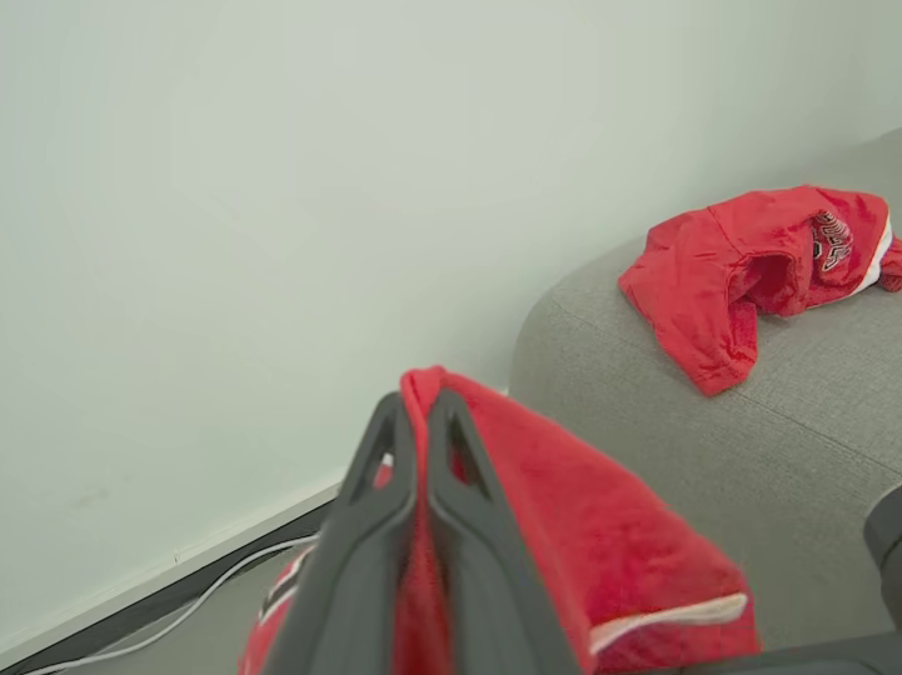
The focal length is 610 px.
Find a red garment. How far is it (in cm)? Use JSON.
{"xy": [781, 250], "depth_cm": 41.9}
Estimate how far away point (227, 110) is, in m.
0.502
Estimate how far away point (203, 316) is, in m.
0.567
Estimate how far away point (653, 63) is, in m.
0.723
